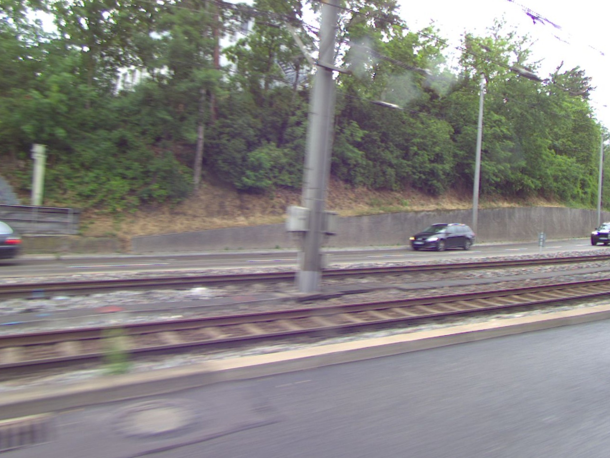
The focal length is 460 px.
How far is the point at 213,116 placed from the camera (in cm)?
2357

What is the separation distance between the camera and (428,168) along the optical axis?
3263 centimetres

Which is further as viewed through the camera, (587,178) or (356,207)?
(587,178)

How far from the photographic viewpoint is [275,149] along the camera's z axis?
80.1ft

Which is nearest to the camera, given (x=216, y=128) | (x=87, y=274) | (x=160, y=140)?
(x=87, y=274)

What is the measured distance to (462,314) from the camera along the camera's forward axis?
772 centimetres

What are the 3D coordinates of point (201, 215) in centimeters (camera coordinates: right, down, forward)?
(-475, -59, 2110)

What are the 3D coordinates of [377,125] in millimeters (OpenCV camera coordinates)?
(4614, -6380, 29764)

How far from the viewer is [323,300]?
844 centimetres

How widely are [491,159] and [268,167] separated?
19.2 m

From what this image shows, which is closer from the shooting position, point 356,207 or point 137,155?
point 137,155

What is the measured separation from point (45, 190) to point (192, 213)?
596 centimetres

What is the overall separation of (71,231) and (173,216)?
4363 mm

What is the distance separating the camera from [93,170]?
19.5 meters

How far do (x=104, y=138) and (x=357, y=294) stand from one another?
16.1m

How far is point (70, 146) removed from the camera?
19802 millimetres

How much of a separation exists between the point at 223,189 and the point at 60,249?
841 cm

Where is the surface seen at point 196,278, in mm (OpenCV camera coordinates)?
(-2268, 985, 9643)

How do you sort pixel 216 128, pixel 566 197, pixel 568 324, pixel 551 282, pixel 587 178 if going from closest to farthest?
pixel 568 324 < pixel 551 282 < pixel 216 128 < pixel 566 197 < pixel 587 178

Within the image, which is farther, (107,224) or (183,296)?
(107,224)

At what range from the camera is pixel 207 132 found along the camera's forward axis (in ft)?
75.7

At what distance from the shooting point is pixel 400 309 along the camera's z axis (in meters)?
8.89

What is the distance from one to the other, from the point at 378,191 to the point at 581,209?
34038 millimetres
